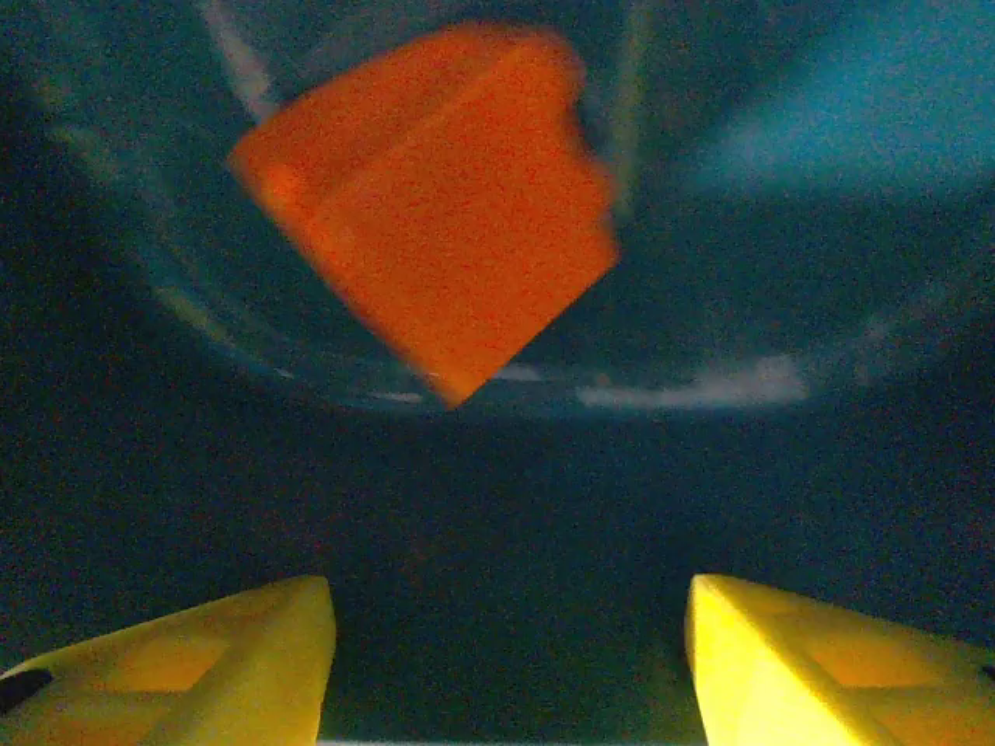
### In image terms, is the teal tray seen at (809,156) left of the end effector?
no

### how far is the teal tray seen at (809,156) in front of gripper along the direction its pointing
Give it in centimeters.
The teal tray seen at (809,156) is 4.6 centimeters ahead.

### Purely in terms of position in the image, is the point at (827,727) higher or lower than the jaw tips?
In the image, the point at (827,727) appears lower than the jaw tips.

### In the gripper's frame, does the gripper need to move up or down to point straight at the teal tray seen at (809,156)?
For pointing at the teal tray seen at (809,156), the required vertical shift in the tool frame is up.

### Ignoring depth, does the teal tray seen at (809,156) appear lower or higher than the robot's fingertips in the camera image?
In the camera image, the teal tray seen at (809,156) appears higher than the robot's fingertips.

